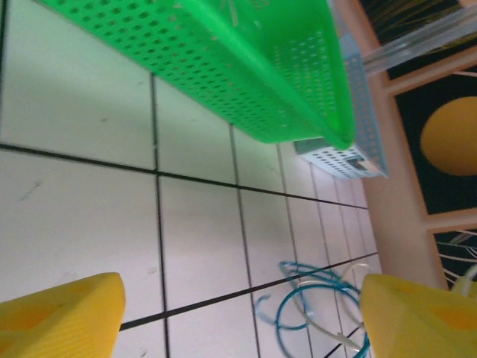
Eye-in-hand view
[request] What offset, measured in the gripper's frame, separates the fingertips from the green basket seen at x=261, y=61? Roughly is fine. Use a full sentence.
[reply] Travel 1 cm to the right, 6 cm up and 13 cm forward.
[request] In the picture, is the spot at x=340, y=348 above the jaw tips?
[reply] No.
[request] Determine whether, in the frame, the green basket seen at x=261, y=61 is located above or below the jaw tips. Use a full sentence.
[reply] The green basket seen at x=261, y=61 appears above the jaw tips in the frame.
